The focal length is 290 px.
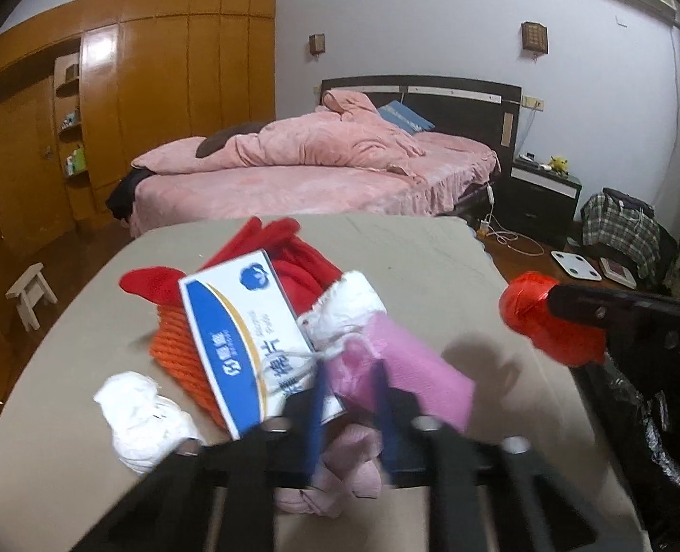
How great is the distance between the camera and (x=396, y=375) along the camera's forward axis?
0.402 ft

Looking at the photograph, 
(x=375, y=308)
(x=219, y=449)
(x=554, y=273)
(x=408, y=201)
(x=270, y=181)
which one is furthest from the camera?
(x=554, y=273)

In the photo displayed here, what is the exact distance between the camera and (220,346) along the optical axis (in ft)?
0.434

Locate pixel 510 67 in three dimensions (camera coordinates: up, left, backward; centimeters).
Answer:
(155.0, -121.0, -143.6)

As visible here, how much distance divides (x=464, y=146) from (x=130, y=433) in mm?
2078

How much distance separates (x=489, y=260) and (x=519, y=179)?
1602 mm

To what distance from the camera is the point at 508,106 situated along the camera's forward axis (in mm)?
1571

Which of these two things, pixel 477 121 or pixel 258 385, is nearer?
pixel 258 385

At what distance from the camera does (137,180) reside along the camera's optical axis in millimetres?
1250

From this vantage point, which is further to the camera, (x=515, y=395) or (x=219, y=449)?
(x=515, y=395)

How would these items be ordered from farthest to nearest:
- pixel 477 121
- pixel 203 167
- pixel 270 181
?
pixel 477 121 → pixel 203 167 → pixel 270 181

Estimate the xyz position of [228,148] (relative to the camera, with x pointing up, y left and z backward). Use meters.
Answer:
(0.547, 0.474, -1.093)

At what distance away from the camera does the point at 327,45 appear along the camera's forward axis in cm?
232.1

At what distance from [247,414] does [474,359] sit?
0.175m

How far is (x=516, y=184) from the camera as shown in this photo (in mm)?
1540

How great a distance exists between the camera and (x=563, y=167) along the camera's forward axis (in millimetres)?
1438

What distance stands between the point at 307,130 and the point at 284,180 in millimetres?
301

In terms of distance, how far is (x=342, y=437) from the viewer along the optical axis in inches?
4.97

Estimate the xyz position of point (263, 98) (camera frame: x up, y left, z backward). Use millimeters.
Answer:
(2170, 934, -2990)

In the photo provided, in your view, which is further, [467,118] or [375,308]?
[467,118]

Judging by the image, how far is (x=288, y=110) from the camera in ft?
10.005

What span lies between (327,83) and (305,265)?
302.3 centimetres
